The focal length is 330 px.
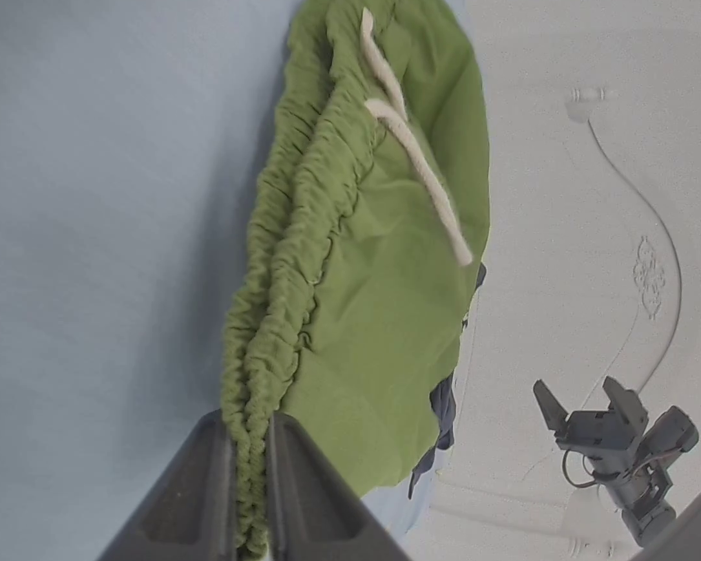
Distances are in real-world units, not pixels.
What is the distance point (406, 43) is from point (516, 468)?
0.97 metres

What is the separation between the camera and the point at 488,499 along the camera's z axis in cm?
80.4

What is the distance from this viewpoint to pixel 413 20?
0.16 metres

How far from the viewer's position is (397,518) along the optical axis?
548 millimetres

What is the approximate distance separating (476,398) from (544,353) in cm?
21.5

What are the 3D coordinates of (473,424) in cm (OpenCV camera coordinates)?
(33.9, 38.1, 88.3)

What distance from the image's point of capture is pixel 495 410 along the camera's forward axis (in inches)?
34.55

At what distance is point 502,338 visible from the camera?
0.94 m

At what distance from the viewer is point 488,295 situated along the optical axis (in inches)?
39.15

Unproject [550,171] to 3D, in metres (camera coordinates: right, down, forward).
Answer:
(0.680, -0.332, 1.047)

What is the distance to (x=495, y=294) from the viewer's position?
3.243ft

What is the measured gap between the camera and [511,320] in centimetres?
94.6

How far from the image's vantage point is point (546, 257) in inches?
38.09

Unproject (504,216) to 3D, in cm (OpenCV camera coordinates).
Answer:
(49.9, -19.1, 106.0)
